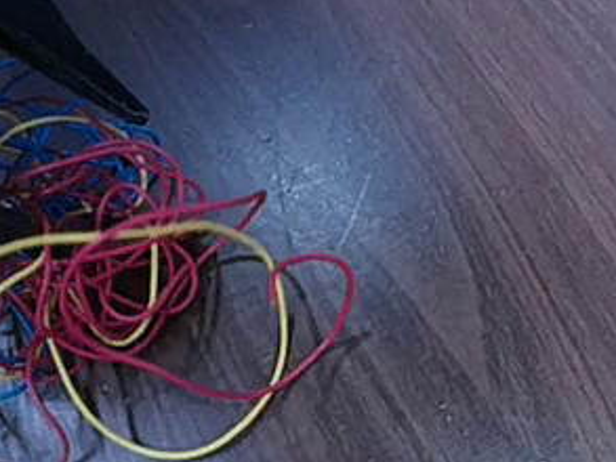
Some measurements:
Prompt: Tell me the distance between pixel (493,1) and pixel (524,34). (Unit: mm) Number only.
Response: 21

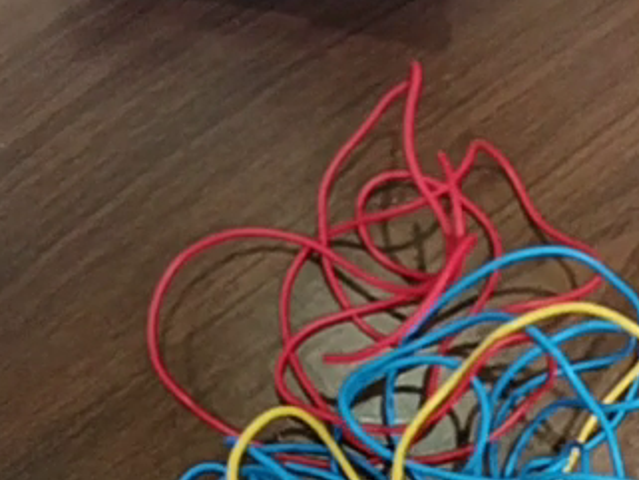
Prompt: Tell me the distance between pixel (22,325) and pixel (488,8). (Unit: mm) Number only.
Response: 172

